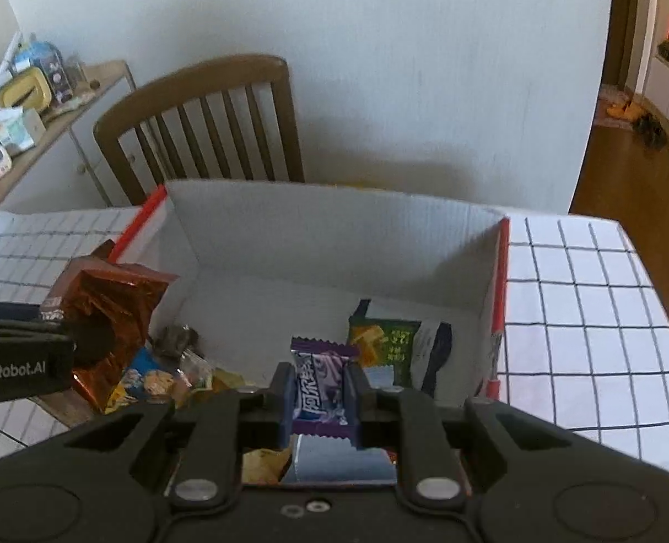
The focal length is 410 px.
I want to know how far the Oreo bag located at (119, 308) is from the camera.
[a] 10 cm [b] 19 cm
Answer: b
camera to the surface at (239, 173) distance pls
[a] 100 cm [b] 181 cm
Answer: a
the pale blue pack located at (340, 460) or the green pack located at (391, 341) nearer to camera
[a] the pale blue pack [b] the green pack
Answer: a
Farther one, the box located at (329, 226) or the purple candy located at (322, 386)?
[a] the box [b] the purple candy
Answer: a
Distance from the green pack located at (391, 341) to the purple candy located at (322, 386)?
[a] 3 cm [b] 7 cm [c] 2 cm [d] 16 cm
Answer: d
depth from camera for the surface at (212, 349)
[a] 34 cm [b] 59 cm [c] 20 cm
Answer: a
